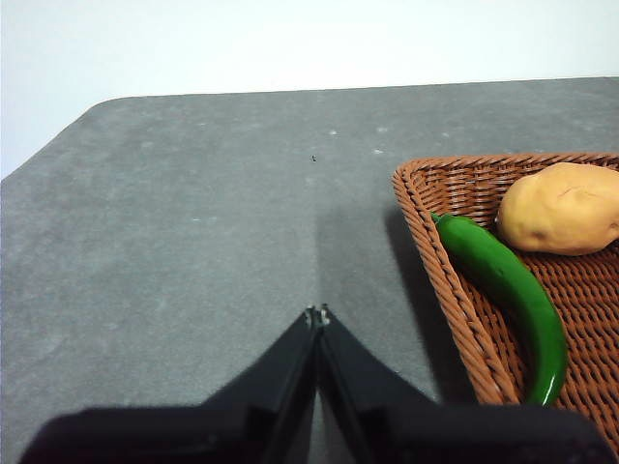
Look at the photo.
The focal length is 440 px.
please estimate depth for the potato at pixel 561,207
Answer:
287 mm
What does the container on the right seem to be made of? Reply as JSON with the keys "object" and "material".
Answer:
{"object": "container", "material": "woven wicker or a wicker-like material"}
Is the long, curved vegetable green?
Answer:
Yes, it's green.
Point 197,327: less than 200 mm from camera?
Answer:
no
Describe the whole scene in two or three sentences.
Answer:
A brown woven basket sits at the right side of a grey tabletop, holding a long green vegetable and a lumpy yellowish-tan item. The rest of the table is mostly empty, with a plain white background behind it. Dark gripper fingers reach in from the bottom of the view.
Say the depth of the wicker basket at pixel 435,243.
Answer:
251 mm
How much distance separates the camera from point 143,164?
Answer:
503 mm
